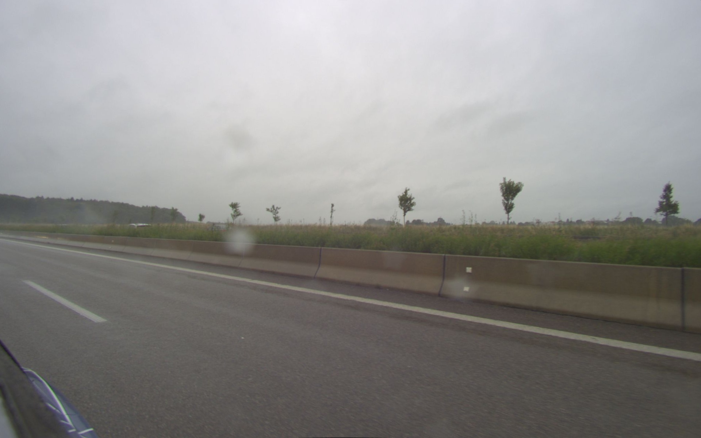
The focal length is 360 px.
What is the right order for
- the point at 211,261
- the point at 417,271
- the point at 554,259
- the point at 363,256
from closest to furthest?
the point at 554,259 → the point at 417,271 → the point at 363,256 → the point at 211,261

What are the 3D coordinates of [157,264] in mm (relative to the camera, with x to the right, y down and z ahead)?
(-6966, 1687, 13515)

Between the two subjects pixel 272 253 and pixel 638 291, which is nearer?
pixel 638 291

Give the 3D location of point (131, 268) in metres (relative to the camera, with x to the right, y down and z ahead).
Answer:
(-7.13, 1.65, 12.15)

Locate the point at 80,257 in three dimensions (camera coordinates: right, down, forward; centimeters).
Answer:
(-1251, 181, 1724)

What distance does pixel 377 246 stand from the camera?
892 cm

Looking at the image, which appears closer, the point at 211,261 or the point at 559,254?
the point at 559,254

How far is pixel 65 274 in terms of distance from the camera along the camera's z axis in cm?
1092

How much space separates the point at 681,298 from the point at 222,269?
11.0m

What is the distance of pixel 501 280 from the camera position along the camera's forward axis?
21.2 feet

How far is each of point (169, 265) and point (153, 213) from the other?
7087cm

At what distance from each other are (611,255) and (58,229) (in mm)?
37420

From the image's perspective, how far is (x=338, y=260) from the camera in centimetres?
917

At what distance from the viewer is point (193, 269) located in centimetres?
1183

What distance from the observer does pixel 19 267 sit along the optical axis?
13.1 metres

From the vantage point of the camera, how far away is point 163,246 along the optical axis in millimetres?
15795

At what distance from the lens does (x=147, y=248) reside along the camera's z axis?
16.9 meters

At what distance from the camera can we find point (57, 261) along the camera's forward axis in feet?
50.1

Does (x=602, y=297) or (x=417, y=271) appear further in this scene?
(x=417, y=271)

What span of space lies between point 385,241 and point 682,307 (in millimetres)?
5532

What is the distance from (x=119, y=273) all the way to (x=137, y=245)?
7207mm

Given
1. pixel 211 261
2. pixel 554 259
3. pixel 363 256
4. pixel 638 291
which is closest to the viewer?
pixel 638 291

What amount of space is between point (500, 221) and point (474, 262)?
2336 centimetres
